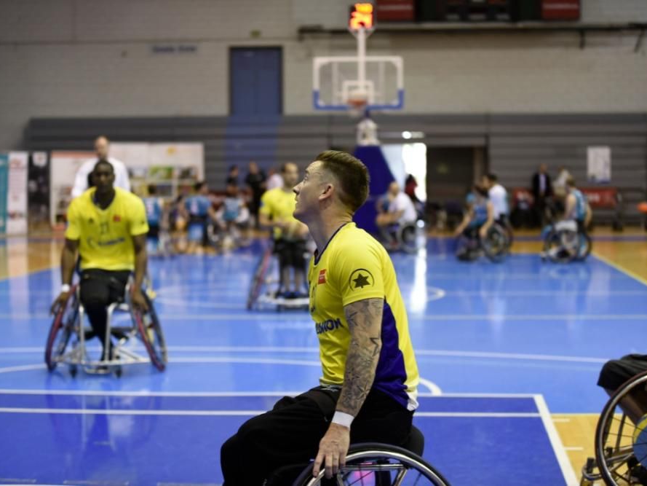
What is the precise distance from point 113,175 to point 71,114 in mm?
18694

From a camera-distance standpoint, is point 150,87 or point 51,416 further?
point 150,87

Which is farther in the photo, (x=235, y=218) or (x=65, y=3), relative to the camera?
(x=65, y=3)

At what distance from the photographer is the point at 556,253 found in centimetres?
1512

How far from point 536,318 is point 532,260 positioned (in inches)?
241

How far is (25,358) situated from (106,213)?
158 cm

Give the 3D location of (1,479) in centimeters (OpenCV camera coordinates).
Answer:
(-147, 108, 441)

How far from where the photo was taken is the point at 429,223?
2388 cm

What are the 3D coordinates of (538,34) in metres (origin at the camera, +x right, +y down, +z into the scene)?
(5.28, -5.12, 23.99)

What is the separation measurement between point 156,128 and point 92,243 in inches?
702

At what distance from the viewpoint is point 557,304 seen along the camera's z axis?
1047cm

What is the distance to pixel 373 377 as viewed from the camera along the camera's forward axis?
2824mm

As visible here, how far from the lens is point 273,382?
21.7 feet

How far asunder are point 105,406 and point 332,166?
3.44 meters

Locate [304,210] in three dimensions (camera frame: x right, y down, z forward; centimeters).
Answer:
(-6, -10, 303)

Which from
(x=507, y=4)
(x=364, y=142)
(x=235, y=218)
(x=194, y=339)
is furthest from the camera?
(x=507, y=4)

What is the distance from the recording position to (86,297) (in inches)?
259

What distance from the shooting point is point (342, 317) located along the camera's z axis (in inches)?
117

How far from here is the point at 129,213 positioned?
675cm

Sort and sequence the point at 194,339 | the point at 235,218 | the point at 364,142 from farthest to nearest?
1. the point at 235,218
2. the point at 364,142
3. the point at 194,339

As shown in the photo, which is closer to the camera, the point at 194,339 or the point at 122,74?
the point at 194,339

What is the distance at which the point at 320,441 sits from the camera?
280 cm

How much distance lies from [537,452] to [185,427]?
6.26 feet
